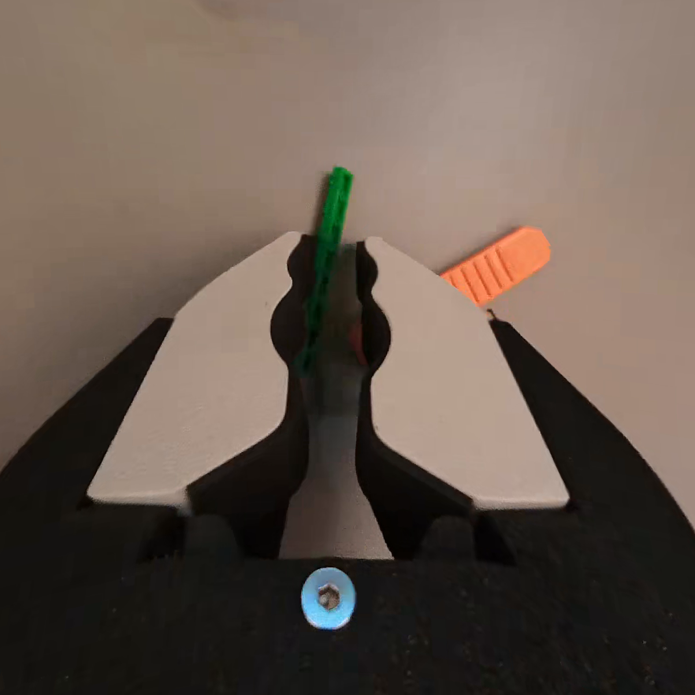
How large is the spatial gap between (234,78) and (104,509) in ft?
0.398

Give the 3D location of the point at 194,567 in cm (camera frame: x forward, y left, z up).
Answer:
(5.6, 1.7, -2.3)

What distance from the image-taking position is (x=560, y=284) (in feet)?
0.531

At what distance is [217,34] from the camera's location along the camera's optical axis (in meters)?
0.125

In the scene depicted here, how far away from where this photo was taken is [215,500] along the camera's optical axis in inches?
2.68

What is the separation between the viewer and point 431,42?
138 millimetres

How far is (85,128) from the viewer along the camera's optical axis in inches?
4.86

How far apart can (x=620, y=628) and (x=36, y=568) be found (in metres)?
0.066

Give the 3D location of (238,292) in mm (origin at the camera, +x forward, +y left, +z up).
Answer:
(100, 24, 13)

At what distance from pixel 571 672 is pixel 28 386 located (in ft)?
0.467

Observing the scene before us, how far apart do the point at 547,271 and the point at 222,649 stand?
5.81 inches

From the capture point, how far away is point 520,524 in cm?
6.5

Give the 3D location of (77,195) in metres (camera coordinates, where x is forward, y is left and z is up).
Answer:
(0.127, 0.079, 0.045)

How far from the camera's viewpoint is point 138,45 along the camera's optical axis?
122 millimetres

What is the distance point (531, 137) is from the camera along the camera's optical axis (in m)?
0.150

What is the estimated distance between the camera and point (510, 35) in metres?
0.142
